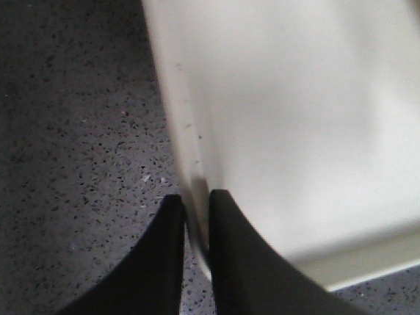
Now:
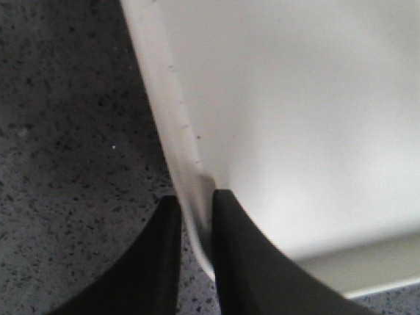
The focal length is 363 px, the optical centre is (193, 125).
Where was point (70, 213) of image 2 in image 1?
[17, 212]
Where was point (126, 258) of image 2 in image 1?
on the gripper
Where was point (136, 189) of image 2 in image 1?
[71, 192]
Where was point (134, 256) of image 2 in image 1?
on the gripper
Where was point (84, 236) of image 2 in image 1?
[26, 232]
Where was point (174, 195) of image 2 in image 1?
on the gripper
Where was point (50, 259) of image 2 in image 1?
out of view
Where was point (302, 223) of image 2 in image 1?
hidden
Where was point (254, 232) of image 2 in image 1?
on the gripper
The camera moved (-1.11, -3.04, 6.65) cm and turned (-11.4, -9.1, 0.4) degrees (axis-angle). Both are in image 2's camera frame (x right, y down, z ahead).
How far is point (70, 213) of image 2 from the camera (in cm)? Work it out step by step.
Match in image 1: (17, 212)
Lens distortion: small
Corrected for the turn = (17, 212) rotated by (11.4, 9.1, -0.4) degrees = (88, 136)
Parallax in y = 136 − 213 = -77 px
Pixels from centre = 136 − 125 = 11 px
Depth = (focal length × move down − pixels from centre × move ahead) / parallax = (363 × (-3.04) − 11 × 6.65) / (-77) = (-1103.52 − 73.15) / (-77) = -1176.67 / (-77) = 15.3 cm
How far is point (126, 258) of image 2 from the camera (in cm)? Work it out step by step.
Match in image 1: it moves with the camera, so can't triangulate
Depth ≈ 7.8 cm
